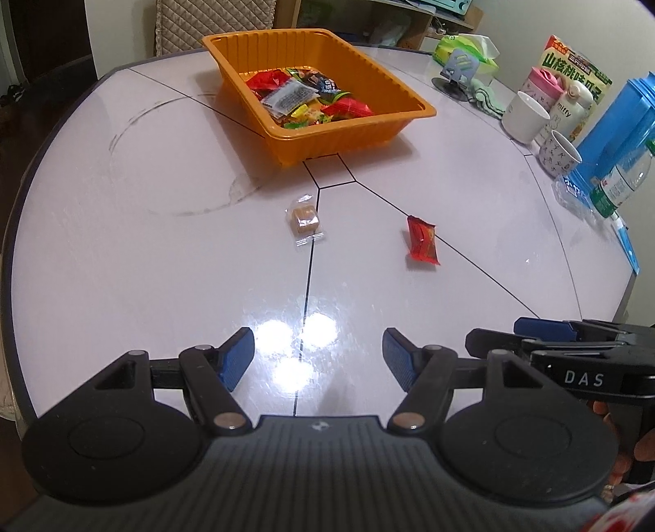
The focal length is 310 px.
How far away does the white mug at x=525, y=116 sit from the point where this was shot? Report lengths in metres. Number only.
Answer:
0.440
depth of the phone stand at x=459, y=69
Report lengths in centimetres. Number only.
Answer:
47.3
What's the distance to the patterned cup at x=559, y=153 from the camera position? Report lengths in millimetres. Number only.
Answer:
418
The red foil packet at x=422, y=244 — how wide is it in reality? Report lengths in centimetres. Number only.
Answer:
2.5
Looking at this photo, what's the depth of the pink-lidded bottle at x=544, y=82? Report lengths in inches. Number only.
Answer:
17.2
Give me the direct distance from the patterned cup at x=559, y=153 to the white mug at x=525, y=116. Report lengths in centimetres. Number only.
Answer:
9.6
